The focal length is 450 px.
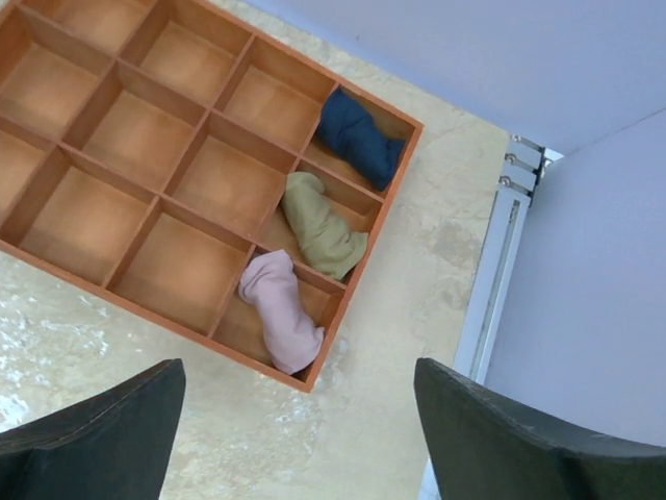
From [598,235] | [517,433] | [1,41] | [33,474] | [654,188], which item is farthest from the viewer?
[598,235]

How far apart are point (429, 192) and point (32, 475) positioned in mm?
442

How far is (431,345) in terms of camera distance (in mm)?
438

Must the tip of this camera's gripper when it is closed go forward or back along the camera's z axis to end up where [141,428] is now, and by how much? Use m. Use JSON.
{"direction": "back", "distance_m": 0.044}

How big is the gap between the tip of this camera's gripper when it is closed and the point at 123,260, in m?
0.245

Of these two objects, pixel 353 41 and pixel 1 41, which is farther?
pixel 353 41

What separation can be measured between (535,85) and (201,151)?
32.3cm

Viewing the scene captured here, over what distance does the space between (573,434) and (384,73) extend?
0.454 meters

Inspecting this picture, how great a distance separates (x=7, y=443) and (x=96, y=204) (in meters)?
0.342

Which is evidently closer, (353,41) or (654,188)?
(654,188)

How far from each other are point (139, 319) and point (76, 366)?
6.0 centimetres

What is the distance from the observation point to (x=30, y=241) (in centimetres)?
34.7

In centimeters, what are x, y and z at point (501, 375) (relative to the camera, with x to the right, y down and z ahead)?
(17.0, 12.8, 46.8)

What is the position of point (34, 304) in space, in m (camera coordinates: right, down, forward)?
(-0.239, 0.044, 0.343)

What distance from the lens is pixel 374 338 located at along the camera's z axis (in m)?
0.422

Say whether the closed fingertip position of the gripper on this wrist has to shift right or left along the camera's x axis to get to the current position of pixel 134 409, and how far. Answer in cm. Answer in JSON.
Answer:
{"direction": "left", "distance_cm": 3.3}

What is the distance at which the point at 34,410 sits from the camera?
330 mm

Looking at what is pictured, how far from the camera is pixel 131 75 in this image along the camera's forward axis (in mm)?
364

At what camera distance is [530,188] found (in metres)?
0.531

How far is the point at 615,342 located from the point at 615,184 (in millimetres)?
157

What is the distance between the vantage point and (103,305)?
358 millimetres

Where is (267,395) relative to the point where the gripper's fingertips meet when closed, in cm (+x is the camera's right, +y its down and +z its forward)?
(-4.5, 8.7, 23.9)

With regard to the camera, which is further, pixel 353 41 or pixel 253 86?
pixel 353 41

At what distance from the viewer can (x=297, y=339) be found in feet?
1.160

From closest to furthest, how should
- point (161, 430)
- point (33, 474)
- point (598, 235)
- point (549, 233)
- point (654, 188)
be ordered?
point (33, 474) < point (161, 430) < point (654, 188) < point (598, 235) < point (549, 233)

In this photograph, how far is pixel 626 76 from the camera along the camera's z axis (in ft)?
1.321

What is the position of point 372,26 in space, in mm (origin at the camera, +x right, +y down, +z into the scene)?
(37, -215, 438)
